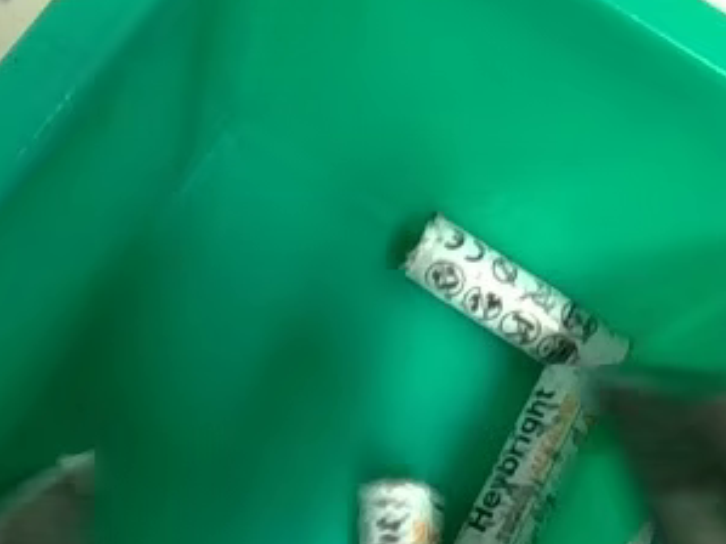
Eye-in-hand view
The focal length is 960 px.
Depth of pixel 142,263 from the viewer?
~20.1 cm

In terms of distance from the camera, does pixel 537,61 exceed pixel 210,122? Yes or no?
No

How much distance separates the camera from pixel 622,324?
~21.4 cm

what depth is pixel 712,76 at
~15.4 cm

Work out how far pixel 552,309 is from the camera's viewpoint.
~21.2 cm

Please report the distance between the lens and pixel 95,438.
~18.6 cm

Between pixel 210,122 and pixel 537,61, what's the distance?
~7.3 cm

